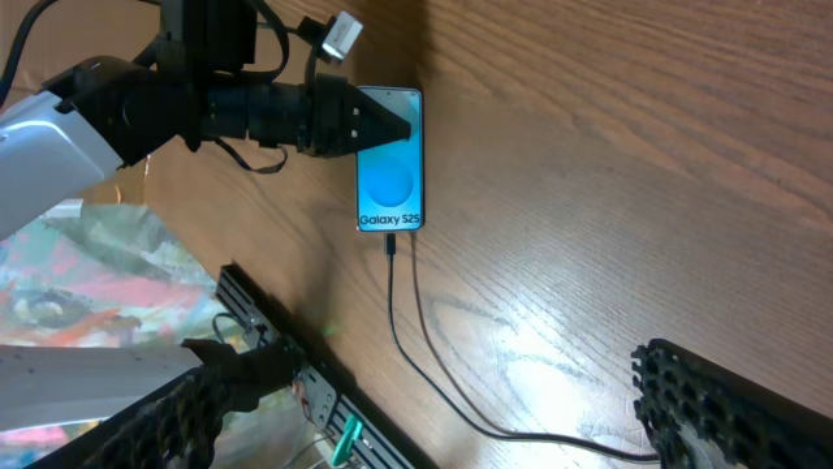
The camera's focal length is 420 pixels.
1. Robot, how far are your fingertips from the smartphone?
34.9 centimeters
